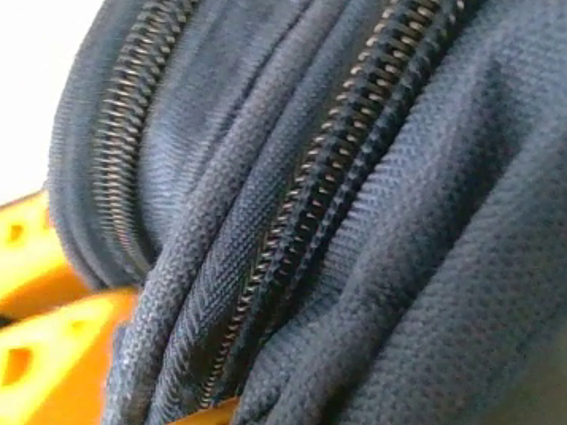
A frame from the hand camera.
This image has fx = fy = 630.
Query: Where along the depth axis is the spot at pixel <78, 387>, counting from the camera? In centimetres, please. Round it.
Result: 12 centimetres
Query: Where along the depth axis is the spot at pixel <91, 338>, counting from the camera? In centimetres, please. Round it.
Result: 12 centimetres
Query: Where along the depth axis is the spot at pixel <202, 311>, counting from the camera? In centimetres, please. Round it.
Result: 8 centimetres
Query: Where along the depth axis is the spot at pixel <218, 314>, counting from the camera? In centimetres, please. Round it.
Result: 8 centimetres
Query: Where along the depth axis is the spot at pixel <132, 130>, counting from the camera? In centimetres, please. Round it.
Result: 10 centimetres
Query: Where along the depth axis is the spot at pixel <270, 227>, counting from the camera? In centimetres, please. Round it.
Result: 7 centimetres
